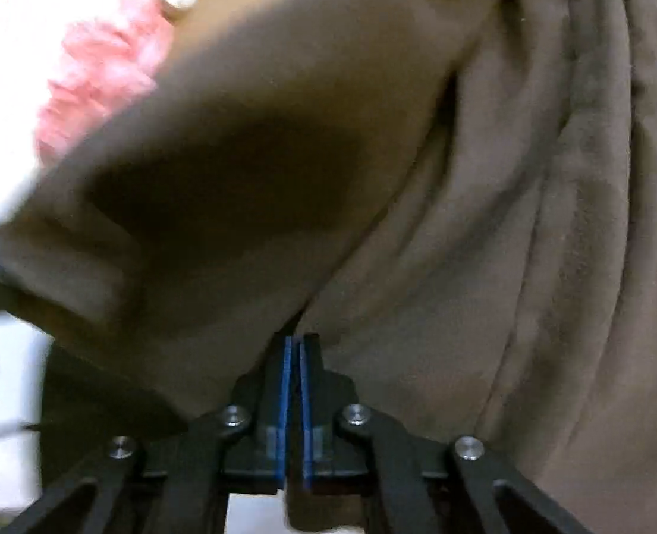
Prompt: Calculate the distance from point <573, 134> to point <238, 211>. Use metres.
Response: Point <238, 211> lies at a distance from point <573, 134> of about 0.127 metres.

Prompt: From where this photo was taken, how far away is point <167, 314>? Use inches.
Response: The range from the camera to point <167, 314> is 4.7 inches.

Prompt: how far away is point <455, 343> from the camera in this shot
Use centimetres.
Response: Seen from the camera, point <455, 343> lies at a depth of 11.7 centimetres.

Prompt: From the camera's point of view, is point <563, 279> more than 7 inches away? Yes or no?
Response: no

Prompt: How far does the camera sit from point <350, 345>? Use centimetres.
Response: Seen from the camera, point <350, 345> lies at a depth of 12.3 centimetres.

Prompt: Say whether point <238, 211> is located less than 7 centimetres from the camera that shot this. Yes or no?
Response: no

